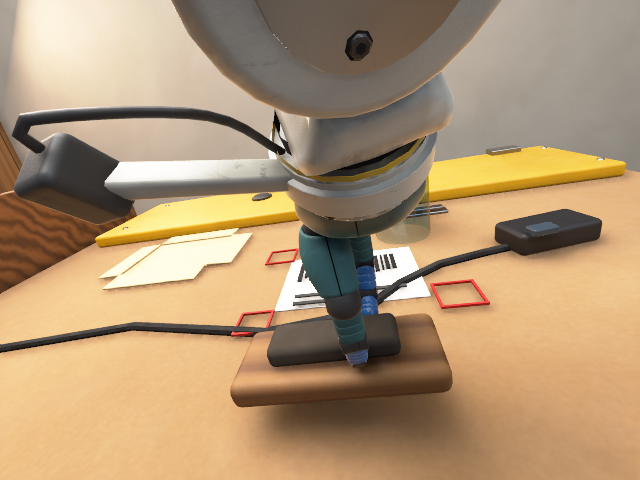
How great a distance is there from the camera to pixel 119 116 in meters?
0.09

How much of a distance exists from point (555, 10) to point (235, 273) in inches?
55.51

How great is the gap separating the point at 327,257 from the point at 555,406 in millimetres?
217

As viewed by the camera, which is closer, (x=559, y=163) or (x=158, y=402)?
(x=158, y=402)

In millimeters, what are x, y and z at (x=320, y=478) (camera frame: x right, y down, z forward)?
(0, 164, 217)

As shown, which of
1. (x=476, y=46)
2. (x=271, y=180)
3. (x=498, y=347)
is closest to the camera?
(x=271, y=180)

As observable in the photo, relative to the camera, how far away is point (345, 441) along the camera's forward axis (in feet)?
0.78

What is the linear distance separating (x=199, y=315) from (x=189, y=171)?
0.38m

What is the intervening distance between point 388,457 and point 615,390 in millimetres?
181

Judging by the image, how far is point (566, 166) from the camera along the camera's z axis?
697mm

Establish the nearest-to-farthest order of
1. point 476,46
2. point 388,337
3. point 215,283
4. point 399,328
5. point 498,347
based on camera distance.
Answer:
point 388,337 → point 399,328 → point 498,347 → point 215,283 → point 476,46

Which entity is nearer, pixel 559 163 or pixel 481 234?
pixel 481 234

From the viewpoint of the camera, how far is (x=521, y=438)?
218mm

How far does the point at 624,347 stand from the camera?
0.27 m

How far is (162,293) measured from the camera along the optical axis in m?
0.52

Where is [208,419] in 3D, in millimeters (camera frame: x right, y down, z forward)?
(-98, 158, 277)

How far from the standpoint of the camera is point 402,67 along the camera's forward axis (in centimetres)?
6.9

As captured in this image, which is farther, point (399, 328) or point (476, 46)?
point (476, 46)

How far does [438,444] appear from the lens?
0.735 feet

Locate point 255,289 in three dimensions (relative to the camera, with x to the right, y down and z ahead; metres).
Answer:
(-0.099, 0.076, 0.482)

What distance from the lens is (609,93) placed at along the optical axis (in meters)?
1.18

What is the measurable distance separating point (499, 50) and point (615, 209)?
91.9cm

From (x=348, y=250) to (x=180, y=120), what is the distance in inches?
55.74
